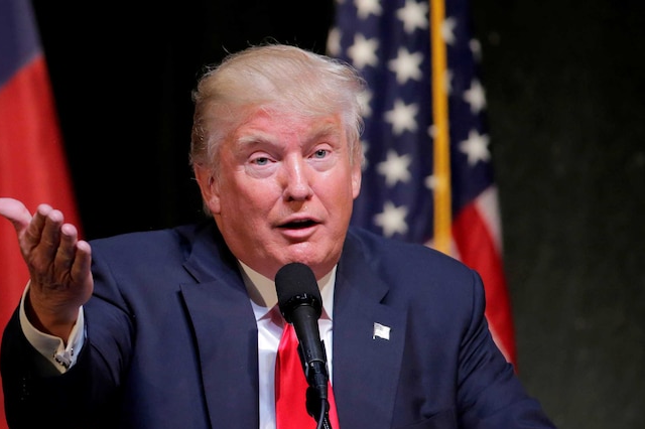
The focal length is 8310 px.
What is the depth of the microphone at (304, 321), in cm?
827.6
